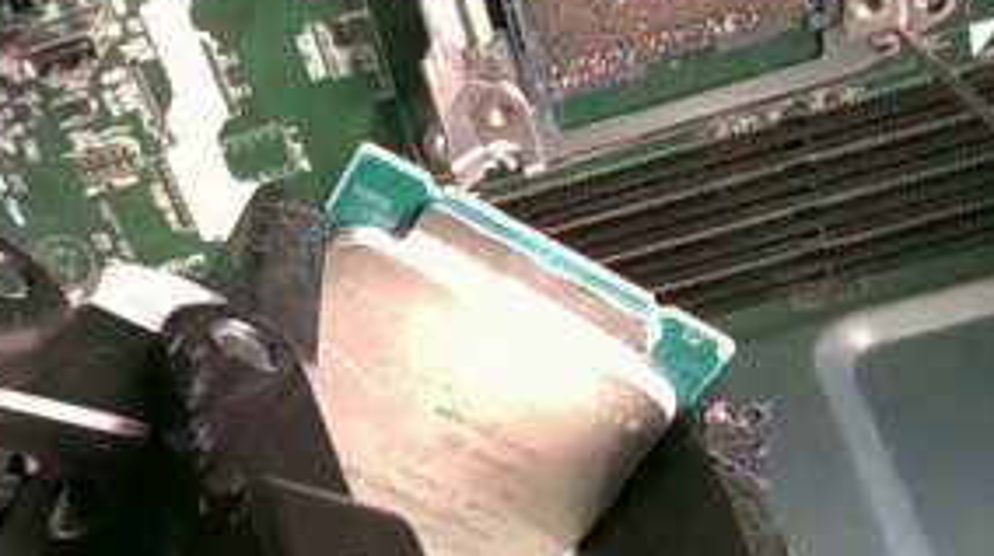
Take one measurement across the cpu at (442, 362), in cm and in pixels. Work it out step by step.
Physical span: about 4.1 cm
Endpoints: (324, 265), (610, 501)
Span in the image = sqrt((610 - 324)^2 + (501 - 265)^2) = 371 px
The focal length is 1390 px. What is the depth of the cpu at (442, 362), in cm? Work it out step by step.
Distance = focal length * physical span / span in the image = 1390 * 4.1 / 371 = 15.4 cm
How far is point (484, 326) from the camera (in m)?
0.144
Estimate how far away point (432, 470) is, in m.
0.148
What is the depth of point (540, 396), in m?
0.147
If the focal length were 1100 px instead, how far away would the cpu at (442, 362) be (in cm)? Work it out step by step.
Distance = focal length * physical span / span in the image = 1100 * 4.1 / 371 = 12.2 cm
